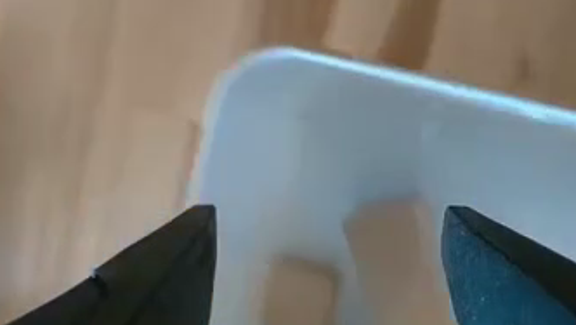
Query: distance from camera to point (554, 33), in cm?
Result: It's 21.9cm away.
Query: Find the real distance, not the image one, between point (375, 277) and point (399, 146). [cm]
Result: approx 5.7cm
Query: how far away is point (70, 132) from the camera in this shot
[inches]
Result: About 11.5in.
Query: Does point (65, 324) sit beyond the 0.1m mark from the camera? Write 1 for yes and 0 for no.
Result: 0
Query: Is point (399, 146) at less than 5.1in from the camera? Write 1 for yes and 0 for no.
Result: 0
